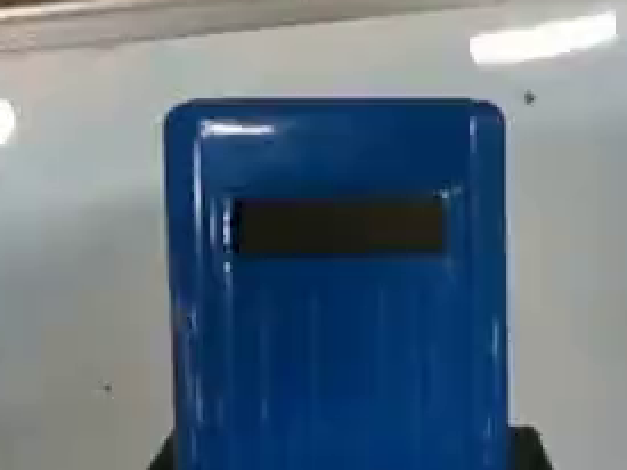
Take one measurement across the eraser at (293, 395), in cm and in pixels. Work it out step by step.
Actual size: about 4.8 cm
Endpoints: (173, 398), (508, 391)
Apparent size = sqrt((508 - 173)^2 + (398 - 391)^2) = 335 px
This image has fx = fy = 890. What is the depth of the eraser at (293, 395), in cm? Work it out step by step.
Distance from the camera = focal length * actual size / apparent size = 890 * 4.8 / 335 = 12.8 cm
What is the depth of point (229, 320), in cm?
12.3
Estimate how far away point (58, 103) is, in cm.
29.3
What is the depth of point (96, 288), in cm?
29.6
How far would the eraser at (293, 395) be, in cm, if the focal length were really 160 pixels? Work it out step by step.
Distance from the camera = focal length * actual size / apparent size = 160 * 4.8 / 335 = 2.3 cm
